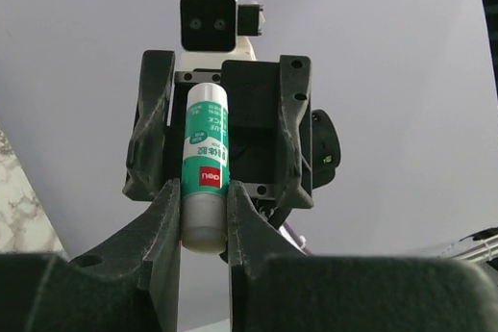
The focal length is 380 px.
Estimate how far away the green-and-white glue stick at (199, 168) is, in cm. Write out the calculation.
Physical size ≈ 1.8 cm
Endpoints: (182, 168), (228, 168)
Size in pixels = 228 - 182 = 46 px
Depth = focal length * physical size / size in pixels = 380 * 1.8 / 46 = 14.9 cm
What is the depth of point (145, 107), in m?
0.206
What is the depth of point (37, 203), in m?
0.723
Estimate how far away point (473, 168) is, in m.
0.813
